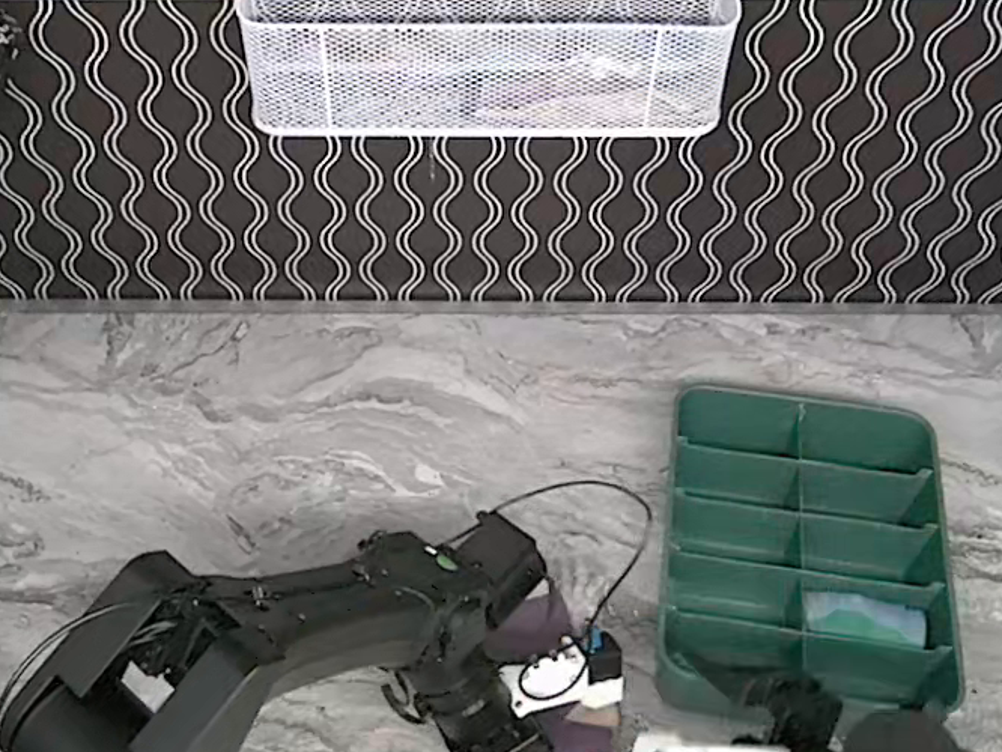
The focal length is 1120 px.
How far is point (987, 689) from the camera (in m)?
0.95
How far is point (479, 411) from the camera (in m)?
1.14
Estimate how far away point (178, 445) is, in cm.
112.0
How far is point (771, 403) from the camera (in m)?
1.05
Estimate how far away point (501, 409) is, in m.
1.15
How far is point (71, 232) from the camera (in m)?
1.20
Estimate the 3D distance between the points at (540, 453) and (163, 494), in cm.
37.1
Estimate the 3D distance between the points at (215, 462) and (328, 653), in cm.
53.2
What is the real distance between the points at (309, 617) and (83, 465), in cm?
59.8
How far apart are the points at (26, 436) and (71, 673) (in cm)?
65.0
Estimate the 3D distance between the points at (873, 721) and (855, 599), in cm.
36.6
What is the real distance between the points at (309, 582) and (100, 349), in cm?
65.5
